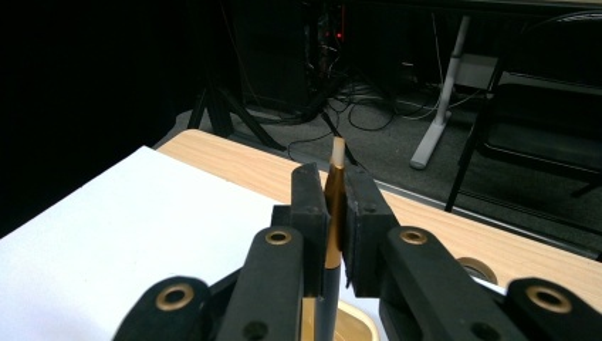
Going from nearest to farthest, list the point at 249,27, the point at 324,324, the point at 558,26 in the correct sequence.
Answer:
the point at 324,324
the point at 558,26
the point at 249,27

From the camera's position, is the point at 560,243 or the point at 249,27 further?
the point at 249,27

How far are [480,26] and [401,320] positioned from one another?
1502 mm

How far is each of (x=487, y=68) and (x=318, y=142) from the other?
32.80 inches

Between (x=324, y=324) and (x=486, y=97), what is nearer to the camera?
(x=324, y=324)

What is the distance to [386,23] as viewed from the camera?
67.21 inches

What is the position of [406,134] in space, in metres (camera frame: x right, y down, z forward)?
(0.561, -0.189, 1.625)

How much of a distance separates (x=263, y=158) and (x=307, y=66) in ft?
3.935

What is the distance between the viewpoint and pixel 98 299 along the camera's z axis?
338 millimetres

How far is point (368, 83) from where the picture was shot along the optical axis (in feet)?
6.568

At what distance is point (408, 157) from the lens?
4.887 ft

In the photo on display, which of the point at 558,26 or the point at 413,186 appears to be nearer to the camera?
the point at 558,26

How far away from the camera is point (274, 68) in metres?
1.627

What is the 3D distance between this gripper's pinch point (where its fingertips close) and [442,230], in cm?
34.3

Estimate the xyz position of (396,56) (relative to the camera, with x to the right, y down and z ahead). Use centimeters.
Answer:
(57.3, -67.7, 182.8)

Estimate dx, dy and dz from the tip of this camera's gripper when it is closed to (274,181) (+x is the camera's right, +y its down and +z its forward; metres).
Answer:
(-0.050, 0.011, 0.382)

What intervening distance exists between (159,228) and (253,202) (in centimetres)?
12.8

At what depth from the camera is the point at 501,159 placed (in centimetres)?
87.9

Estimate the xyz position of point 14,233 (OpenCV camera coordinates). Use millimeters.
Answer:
(-389, 87, 418)

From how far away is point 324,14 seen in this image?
5.501 ft

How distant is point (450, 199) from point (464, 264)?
742 millimetres

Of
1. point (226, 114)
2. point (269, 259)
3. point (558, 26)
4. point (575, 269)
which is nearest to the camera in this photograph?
point (269, 259)

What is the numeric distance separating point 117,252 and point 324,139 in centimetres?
133.8

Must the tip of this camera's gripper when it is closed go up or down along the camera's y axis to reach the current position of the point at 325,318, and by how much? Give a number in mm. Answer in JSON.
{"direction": "down", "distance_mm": 47}

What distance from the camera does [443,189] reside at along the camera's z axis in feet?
4.309

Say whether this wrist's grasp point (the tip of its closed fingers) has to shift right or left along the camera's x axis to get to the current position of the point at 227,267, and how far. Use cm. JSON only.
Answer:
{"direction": "left", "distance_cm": 9.3}

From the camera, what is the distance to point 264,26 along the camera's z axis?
4.889ft
